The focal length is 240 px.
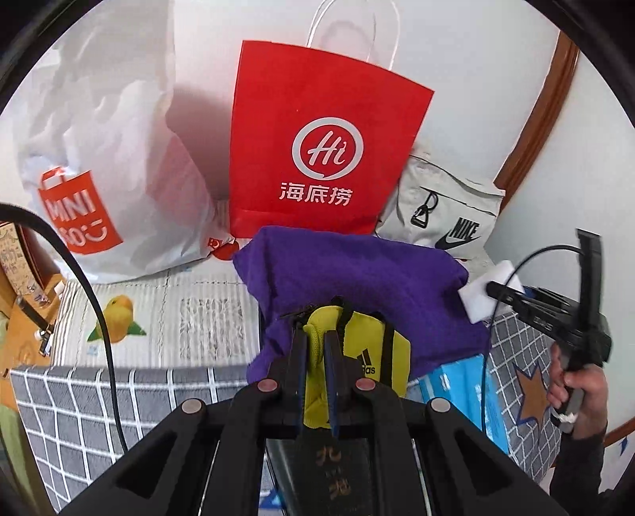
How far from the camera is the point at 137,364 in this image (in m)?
0.202

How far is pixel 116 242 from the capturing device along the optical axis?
0.182m

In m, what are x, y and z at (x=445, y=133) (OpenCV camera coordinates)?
(0.291, -0.315, 0.414)

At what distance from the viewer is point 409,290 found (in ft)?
1.199

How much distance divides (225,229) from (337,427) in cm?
33.6

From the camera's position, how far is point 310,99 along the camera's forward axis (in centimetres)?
20.7

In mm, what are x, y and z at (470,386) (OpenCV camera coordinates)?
(185, 130, 221)

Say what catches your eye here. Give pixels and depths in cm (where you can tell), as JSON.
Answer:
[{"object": "white wall", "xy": [457, 60]}, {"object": "red shopping bag", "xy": [318, 139], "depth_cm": 24.7}, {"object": "bird-print quilt", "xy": [167, 314], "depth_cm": 25.1}]

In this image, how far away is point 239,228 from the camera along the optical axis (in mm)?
340

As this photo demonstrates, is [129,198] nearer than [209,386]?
Yes

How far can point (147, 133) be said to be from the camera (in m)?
0.135

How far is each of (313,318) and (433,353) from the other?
24.9cm

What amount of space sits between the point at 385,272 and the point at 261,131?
27.1 centimetres

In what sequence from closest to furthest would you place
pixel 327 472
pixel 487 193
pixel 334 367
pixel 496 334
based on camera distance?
pixel 334 367 < pixel 327 472 < pixel 496 334 < pixel 487 193

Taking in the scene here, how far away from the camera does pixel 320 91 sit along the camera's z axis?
0.659 ft

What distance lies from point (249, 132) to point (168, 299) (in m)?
0.218

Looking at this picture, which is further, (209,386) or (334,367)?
(209,386)

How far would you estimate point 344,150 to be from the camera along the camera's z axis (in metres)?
0.262
